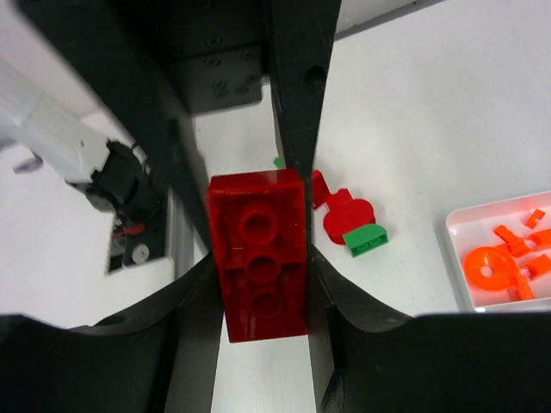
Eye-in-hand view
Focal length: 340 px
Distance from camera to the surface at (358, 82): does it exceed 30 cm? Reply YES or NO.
YES
